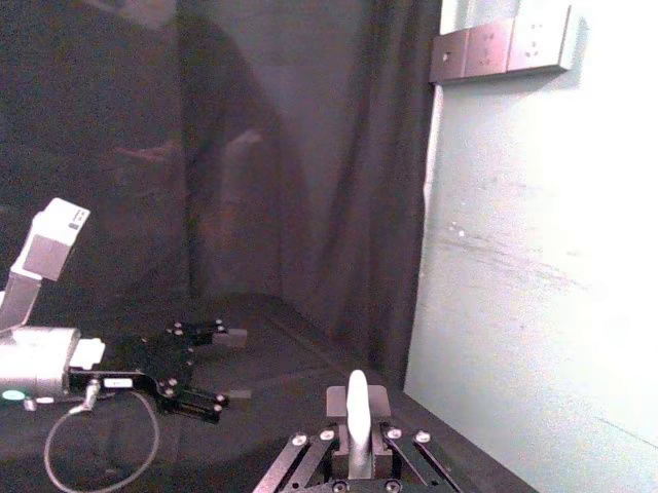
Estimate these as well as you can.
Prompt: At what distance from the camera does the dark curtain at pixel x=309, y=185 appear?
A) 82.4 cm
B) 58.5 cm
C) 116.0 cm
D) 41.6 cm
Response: A

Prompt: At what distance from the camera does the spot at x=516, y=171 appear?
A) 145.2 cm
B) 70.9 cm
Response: B

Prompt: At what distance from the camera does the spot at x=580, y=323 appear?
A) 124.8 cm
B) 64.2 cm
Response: B

